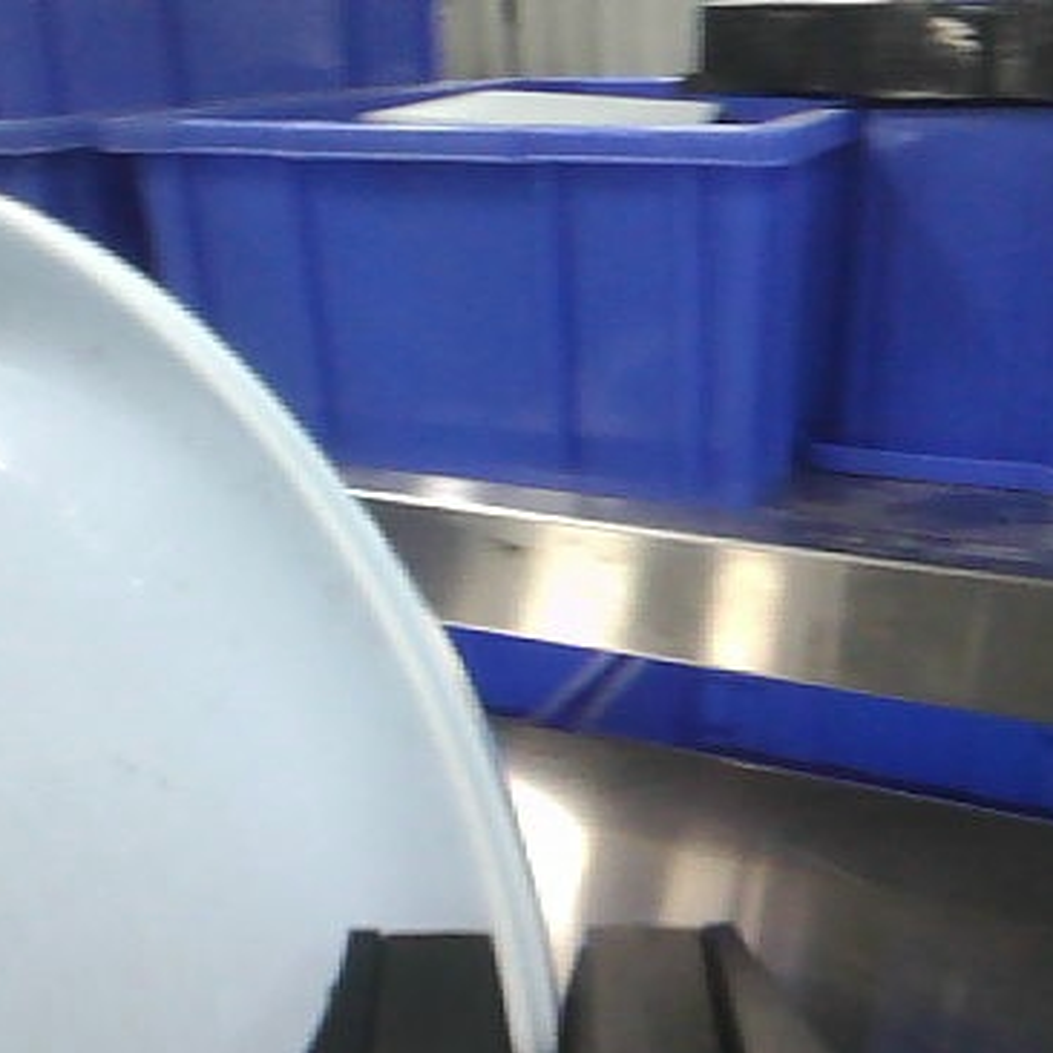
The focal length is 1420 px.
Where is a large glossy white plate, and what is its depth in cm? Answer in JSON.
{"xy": [38, 712], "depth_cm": 16.8}
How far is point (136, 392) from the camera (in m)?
0.15
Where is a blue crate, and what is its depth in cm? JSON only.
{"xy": [576, 309], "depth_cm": 64.6}
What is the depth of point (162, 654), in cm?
16.1
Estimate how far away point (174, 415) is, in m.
0.15
